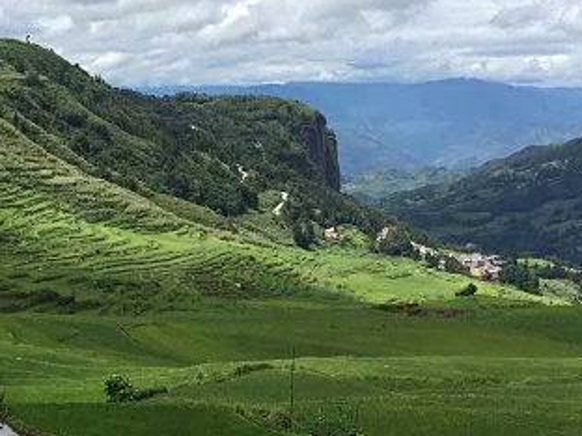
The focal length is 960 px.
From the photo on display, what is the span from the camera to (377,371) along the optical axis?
66062 millimetres

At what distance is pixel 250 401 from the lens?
177 ft

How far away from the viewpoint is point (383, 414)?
162 feet

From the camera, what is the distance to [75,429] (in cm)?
4640

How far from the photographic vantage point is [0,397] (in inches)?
1838

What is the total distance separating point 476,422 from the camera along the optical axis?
48086 mm

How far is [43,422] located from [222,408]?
908cm

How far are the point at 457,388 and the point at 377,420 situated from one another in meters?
12.7

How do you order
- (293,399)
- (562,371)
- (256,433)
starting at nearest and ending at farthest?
(256,433)
(293,399)
(562,371)

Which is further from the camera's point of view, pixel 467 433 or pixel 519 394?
pixel 519 394

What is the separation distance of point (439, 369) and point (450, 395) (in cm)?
1289

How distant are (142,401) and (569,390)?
2587 centimetres

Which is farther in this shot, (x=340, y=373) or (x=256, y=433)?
(x=340, y=373)

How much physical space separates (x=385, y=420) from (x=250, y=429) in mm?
7152

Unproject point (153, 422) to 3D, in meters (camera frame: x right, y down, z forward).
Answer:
(-6.70, 10.01, 46.70)

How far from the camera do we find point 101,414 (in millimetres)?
48334

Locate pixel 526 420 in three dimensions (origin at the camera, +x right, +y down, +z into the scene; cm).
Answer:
(1146, 993, 4899)

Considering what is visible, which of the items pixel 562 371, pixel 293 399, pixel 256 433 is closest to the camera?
pixel 256 433

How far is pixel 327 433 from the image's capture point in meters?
45.2

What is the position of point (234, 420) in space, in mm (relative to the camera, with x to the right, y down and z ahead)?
(-2765, 9785, 46549)

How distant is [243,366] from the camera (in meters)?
65.5

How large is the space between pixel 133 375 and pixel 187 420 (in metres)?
16.3

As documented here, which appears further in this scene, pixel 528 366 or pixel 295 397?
pixel 528 366
